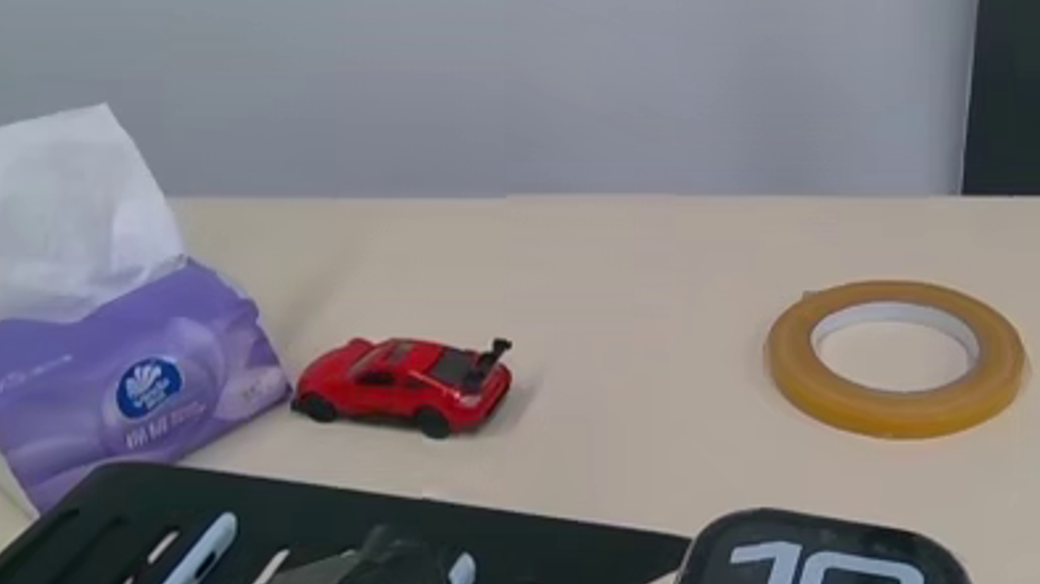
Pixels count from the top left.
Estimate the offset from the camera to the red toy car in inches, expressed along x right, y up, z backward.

(-4.6, 1.1, -17.9)

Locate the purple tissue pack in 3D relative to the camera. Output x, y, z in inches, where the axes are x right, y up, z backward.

(-9.4, 1.5, -16.6)

